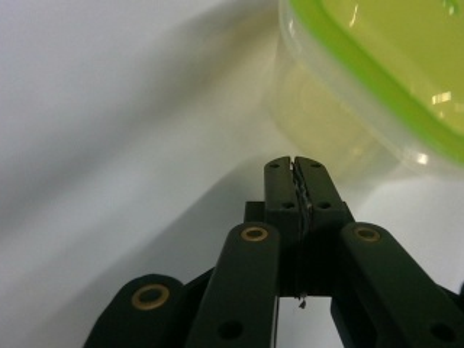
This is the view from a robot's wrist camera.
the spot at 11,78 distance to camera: 11.3 cm
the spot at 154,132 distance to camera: 11.7 cm
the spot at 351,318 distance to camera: 6.7 cm
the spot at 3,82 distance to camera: 11.2 cm
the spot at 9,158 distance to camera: 10.4 cm
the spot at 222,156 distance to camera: 11.9 cm
